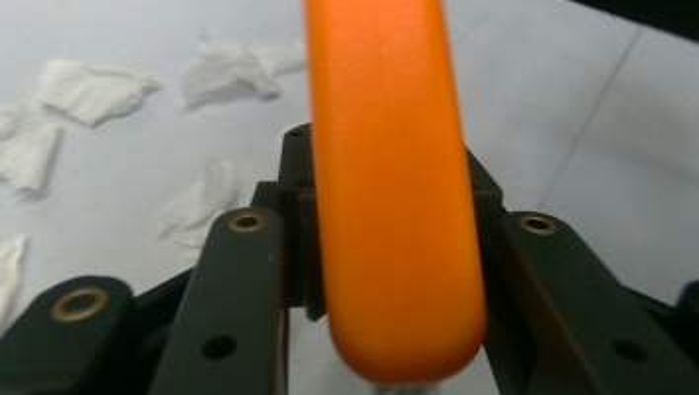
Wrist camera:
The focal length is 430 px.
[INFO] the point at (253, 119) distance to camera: 0.221m
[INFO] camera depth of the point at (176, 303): 0.075m
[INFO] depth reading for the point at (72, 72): 0.225m
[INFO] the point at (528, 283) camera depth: 0.068m
